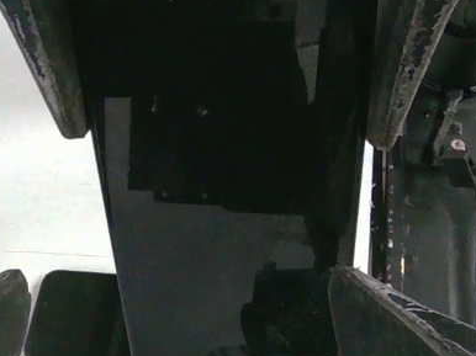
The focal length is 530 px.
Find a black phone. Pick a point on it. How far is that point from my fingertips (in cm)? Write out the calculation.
Where the fingertips would meet: pixel (172, 277), depth ~ 14.9 cm
Black phone: pixel (226, 35), depth ~ 12.5 cm
Forward = object depth - fingertip depth = 12.5 - 14.9 = -2.4 cm
Right of the fingertips ~ 1.3 cm
Down from the fingertips ~ -6.0 cm
Distance = sqrt(forward**2 + right**2 + down**2) = sqrt((-2.4)**2 + 1.3**2 + (-6.0)**2) = 6.6 cm
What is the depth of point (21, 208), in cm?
45.6
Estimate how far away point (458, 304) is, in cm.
34.8
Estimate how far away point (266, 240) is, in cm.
14.8
